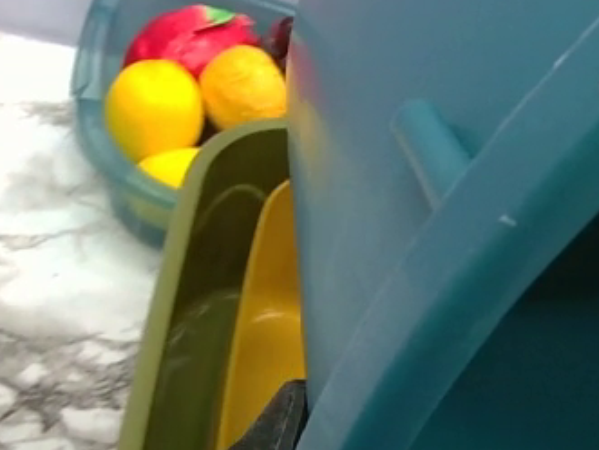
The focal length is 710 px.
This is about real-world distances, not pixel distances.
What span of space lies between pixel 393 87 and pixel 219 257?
344 mm

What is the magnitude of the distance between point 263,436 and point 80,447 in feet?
1.103

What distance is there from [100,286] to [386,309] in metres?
0.439

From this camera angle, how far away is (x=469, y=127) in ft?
0.264

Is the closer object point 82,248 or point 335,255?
point 335,255

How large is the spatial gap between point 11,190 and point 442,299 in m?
0.494

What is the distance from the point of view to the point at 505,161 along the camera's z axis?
0.060 meters

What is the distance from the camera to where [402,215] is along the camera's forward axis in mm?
88

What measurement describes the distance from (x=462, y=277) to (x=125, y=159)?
0.416 m

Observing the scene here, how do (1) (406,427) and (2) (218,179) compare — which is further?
(2) (218,179)

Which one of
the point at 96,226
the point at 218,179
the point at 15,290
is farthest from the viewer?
the point at 96,226

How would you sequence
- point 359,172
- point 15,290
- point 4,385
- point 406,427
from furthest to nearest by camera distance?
point 15,290, point 4,385, point 359,172, point 406,427

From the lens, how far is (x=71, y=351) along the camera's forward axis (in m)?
0.446

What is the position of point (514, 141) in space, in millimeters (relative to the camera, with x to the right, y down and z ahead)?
(18, -7, 60)

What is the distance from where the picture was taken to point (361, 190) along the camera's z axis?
105mm

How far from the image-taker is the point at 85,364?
44.3 cm

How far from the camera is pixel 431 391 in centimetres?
6.5

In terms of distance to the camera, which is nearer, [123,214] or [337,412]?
[337,412]

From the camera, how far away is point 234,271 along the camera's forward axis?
464mm

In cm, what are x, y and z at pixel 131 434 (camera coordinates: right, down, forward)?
(-6.0, 7.5, 25.2)

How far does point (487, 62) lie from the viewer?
3.32 inches

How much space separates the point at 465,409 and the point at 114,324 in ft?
1.097

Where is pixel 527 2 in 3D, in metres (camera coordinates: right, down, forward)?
(0.026, -0.025, 0.083)
